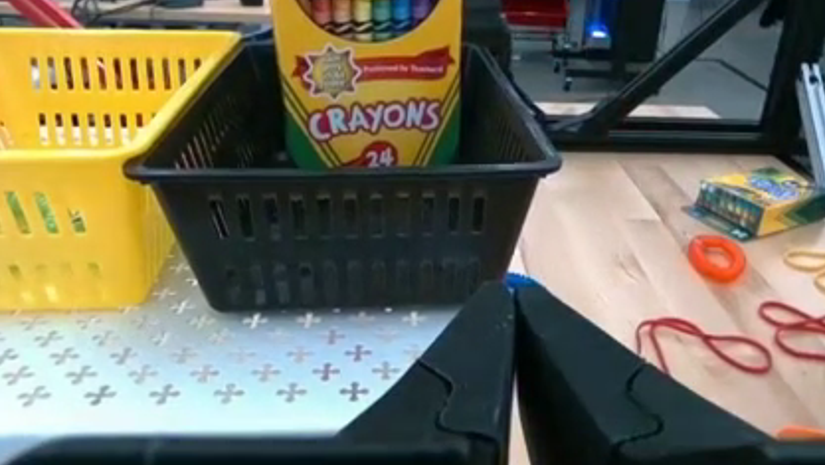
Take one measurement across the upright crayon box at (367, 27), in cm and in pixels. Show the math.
Real span ≈ 7.2 cm
Endpoints: (273, 31), (459, 25)
Span in the image = √((459 - 273)² + (31 - 25)²) = 186 px
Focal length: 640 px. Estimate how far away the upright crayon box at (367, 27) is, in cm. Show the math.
Depth = focal length × real span / span in the image = 640 × 7.2 / 186 = 24.8 cm
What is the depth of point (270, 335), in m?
0.190
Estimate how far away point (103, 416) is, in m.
0.158
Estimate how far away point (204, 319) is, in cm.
19.7
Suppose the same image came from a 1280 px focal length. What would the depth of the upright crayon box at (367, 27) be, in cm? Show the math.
Depth = focal length × real span / span in the image = 1280 × 7.2 / 186 = 49.5 cm
